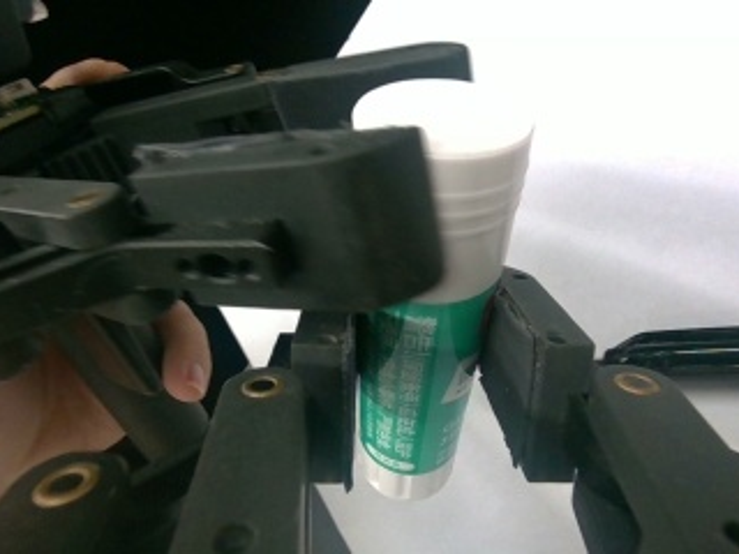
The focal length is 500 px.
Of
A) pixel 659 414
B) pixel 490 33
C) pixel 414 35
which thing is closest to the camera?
pixel 659 414

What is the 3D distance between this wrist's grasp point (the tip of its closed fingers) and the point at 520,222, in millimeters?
117

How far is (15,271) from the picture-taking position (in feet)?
0.20

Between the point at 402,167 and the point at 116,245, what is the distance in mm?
36

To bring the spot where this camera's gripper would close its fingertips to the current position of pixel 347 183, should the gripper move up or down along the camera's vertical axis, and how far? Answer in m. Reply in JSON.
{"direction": "up", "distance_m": 0.017}

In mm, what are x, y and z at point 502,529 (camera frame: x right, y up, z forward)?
(44, -84, 165)

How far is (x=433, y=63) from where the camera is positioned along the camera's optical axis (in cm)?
7.9

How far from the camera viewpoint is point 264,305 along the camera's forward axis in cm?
6.3

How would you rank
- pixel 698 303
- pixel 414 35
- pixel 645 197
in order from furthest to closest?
pixel 414 35 → pixel 645 197 → pixel 698 303

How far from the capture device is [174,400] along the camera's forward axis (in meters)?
0.15

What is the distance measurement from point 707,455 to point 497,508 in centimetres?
12.0

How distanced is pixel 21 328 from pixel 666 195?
18.3cm

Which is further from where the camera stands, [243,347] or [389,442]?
[243,347]

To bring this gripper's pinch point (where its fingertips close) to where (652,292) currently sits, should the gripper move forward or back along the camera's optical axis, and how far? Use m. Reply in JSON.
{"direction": "forward", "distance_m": 0.048}

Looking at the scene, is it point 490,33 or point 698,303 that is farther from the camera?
point 490,33

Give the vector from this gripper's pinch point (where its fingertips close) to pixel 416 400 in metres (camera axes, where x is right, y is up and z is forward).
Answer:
(0.000, -0.017, -0.008)

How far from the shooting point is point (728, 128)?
0.16 m

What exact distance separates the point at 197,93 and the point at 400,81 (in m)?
0.04

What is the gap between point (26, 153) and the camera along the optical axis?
9.2 cm

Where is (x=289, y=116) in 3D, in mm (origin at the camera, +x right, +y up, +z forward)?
(-15, 30, 95)

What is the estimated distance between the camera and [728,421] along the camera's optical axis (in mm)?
132

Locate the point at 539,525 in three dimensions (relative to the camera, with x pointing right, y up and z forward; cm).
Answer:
(5.4, -7.8, 15.7)

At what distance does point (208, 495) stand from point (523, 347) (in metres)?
0.05

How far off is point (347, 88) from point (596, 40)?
18.5 centimetres

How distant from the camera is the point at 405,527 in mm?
193

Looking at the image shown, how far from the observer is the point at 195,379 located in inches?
5.16

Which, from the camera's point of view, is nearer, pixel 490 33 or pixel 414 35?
pixel 490 33
